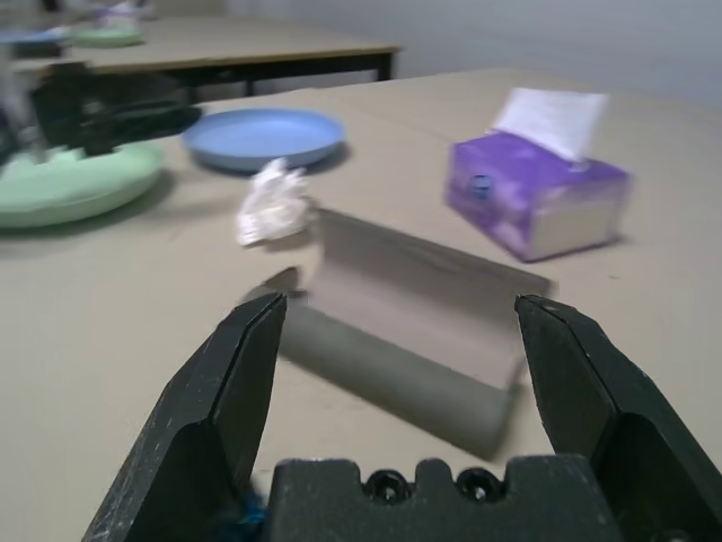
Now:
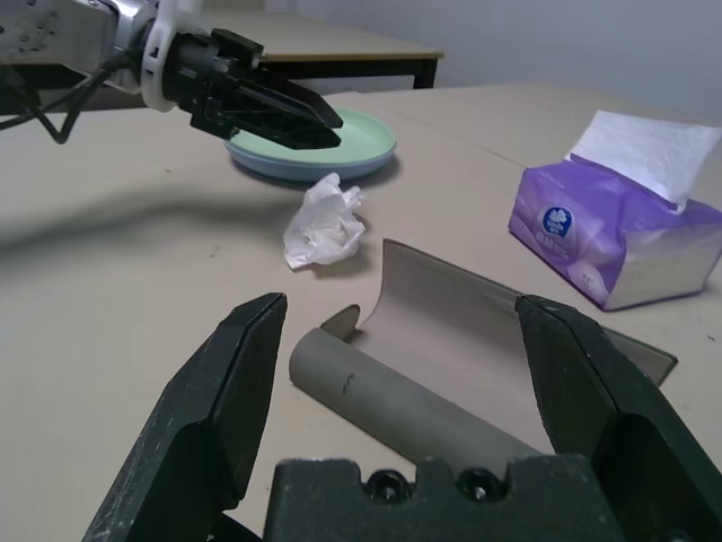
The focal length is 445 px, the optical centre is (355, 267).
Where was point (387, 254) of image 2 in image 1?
[321, 222]
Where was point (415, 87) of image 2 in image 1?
[376, 80]
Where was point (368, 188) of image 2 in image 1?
[320, 172]
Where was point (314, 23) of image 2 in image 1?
[273, 24]
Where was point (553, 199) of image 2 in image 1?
[478, 168]
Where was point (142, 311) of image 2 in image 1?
[107, 288]
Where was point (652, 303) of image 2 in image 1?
[568, 253]
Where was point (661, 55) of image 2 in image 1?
[603, 37]
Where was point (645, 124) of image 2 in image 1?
[552, 96]
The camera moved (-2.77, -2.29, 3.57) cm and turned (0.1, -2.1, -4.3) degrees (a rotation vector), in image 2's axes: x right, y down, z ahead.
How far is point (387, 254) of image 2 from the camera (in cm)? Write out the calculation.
Match in image 1: (321, 222)
Lens distortion: small
Corrected for the turn = (321, 222) rotated by (-0.1, 2.1, 4.3) degrees = (341, 221)
Parallax in x = 341 - 387 = -46 px
Pixels from centre = 341 - 355 = -14 px
Depth = (focal length · move right - pixels from centre · move ahead) / parallax = (445 · (-2.77) - (-14) · 3.57) / (-46) = (-1232.65 - (-49.98)) / (-46) = -1182.67 / (-46) = 25.7 cm
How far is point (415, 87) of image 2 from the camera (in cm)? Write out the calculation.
Match in image 1: (376, 80)
Lens distortion: small
Corrected for the turn = (376, 80) rotated by (-0.1, 2.1, 4.3) degrees = (406, 83)
Parallax in x = 406 - 415 = -9 px, too small to triangulate
Depth by eye ≈ 148.0 cm
